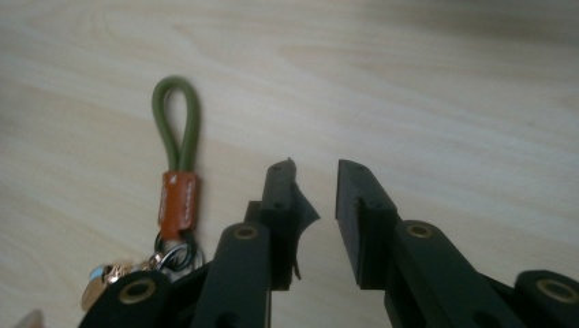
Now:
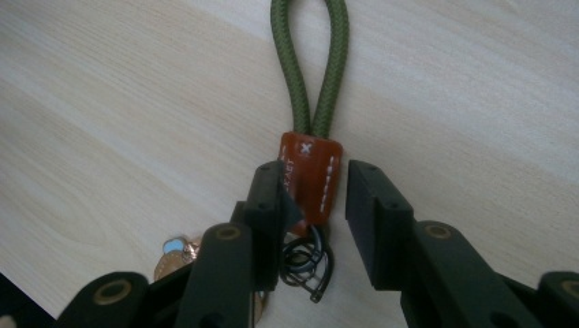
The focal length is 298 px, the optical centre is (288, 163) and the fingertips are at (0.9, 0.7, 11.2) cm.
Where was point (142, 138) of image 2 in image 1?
[79, 198]
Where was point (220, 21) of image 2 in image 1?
[128, 114]
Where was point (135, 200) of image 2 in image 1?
[72, 245]
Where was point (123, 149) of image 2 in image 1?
[66, 209]
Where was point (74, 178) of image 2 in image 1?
[29, 238]
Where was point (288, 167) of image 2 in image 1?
[164, 193]
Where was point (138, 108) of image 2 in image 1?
[78, 178]
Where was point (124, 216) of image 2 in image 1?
[63, 260]
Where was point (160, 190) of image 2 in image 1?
[90, 233]
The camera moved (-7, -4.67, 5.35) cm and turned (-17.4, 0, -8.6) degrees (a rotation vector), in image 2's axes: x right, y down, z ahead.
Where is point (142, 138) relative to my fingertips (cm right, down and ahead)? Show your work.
In image 1: (79, 198)
Lens distortion: small
With the camera's turn undone = (79, 198) rotated by (17.4, 0, 8.6) degrees = (77, 74)
Disparity in x = 77 − 142 = -65 px
Pixels from centre = 77 − 288 = -211 px
Depth = (focal length × move right − pixels from centre × move ahead) / disparity = (298 × (-7) − (-211) × 5.35) / (-65) = (-2086 − (-1128.85)) / (-65) = -957.15 / (-65) = 14.7 cm
Right of the camera = (x − centre x) × depth / focal length = (142 − 288) × 14.7 / 298 = -7.2 cm
Down from the camera = (y − centre y) × depth / focal length = (138 − 163) × 14.7 / 298 = -1.2 cm
Offset = (right, down, depth) − fingertips = (-7.2, -1.2, 14.7) − (0.9, 0.7, 11.2) = (-8.1, -1.9, 3.5) cm
Would closing now pinch that exact spot? no
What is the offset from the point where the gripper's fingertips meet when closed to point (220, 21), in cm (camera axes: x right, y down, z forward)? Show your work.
In image 1: (128, 114)
Lens distortion: small
With the camera's turn undone = (128, 114) rotated by (17.4, 0, 8.6) degrees = (126, -15)
Disparity in x = 126 − 220 = -94 px
Pixels from centre = 126 − 288 = -162 px
Depth = (focal length × move right − pixels from centre × move ahead) / disparity = (298 × (-7) − (-162) × 5.35) / (-94) = (-2086 − (-866.7)) / (-94) = -1219.3 / (-94) = 13.0 cm
Right of the camera = (x − centre x) × depth / focal length = (220 − 288) × 13.0 / 298 = -3.0 cm
Down from the camera = (y − centre y) × depth / focal length = (21 − 163) × 13.0 / 298 = -6.2 cm
Offset = (right, down, depth) − fingertips = (-3.0, -6.2, 13.0) − (0.9, 0.7, 11.2) = (-3.9, -6.9, 1.8) cm
Would closing now pinch that exact spot? no
